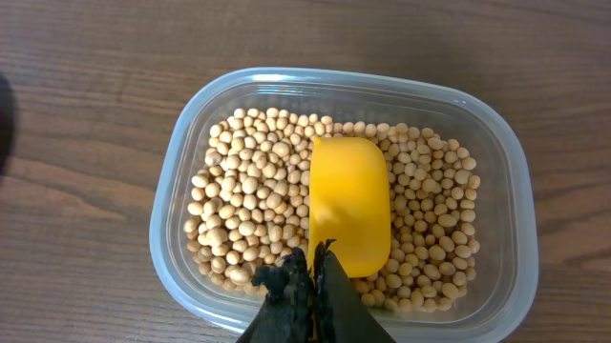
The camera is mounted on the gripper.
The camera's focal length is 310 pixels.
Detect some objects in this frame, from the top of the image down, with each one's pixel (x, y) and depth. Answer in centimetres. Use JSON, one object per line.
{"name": "yellow plastic block", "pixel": [349, 200], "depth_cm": 12.7}
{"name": "beige soybean", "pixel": [218, 264], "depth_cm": 13.6}
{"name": "beige soybean", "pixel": [240, 276], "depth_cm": 13.5}
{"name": "beige soybean", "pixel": [459, 278], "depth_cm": 14.1}
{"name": "beige soybean", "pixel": [362, 287], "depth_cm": 14.5}
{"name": "beige soybean", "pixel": [450, 291], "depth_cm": 14.0}
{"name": "clear plastic container", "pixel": [501, 294], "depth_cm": 12.4}

